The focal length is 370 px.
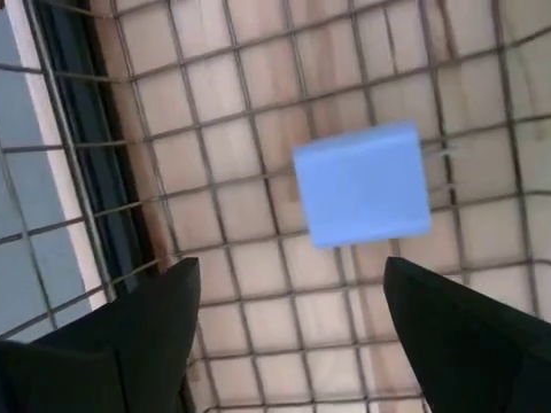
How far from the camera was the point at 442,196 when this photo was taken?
158 millimetres

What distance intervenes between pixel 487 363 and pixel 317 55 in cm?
13.0

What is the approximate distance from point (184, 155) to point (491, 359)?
0.144 m

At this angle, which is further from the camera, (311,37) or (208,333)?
(208,333)

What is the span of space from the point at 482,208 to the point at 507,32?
69 millimetres

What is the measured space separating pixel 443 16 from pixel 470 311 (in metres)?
0.124

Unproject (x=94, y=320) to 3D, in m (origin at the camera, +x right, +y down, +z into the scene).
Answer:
(-0.033, 0.021, 0.066)

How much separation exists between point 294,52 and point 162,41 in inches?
2.37

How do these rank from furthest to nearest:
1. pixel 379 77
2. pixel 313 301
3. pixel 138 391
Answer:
pixel 313 301, pixel 379 77, pixel 138 391

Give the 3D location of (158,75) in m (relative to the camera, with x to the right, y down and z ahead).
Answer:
(-0.054, -0.060, 0.169)

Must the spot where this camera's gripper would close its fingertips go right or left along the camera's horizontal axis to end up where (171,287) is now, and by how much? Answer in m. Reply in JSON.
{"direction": "left", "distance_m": 0.030}

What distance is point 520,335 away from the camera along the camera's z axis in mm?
64

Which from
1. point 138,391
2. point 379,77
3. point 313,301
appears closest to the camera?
point 138,391

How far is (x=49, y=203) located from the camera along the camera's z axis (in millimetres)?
190

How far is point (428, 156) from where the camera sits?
6.15 inches

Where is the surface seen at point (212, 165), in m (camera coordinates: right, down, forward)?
(-0.029, -0.019, 0.172)

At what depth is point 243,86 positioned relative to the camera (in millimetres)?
163

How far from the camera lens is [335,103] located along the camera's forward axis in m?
0.159

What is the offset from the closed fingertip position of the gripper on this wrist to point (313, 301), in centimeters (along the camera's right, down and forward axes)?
(1.2, 2.5, 6.9)

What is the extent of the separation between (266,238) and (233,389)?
88 mm

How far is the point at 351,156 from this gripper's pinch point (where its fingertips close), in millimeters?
51

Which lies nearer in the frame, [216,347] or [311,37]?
[311,37]

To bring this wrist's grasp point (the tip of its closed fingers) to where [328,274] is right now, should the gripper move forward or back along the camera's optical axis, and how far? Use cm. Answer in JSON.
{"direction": "forward", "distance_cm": 6.4}

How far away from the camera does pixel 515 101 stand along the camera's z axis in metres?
0.149

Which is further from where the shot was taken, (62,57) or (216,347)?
(216,347)

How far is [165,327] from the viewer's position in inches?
3.00

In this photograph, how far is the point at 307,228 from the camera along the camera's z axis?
170 millimetres
